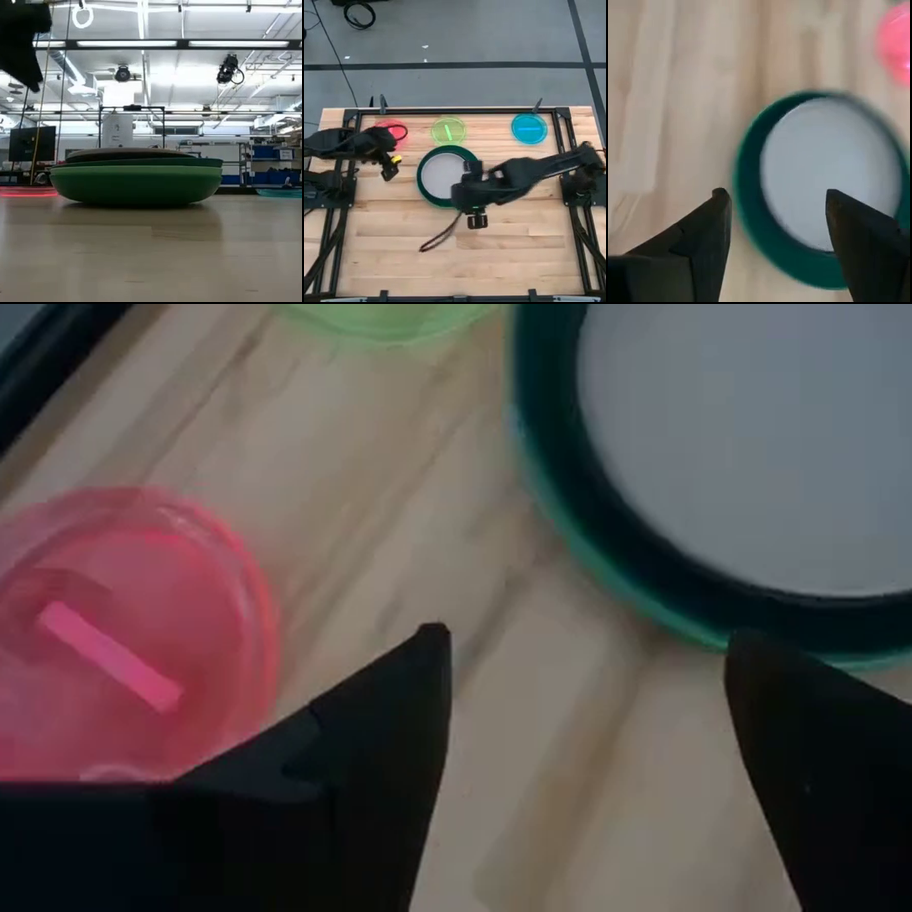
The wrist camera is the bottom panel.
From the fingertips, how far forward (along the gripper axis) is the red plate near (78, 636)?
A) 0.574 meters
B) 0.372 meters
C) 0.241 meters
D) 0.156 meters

D

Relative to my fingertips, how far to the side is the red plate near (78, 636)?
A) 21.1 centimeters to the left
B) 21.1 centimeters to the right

A

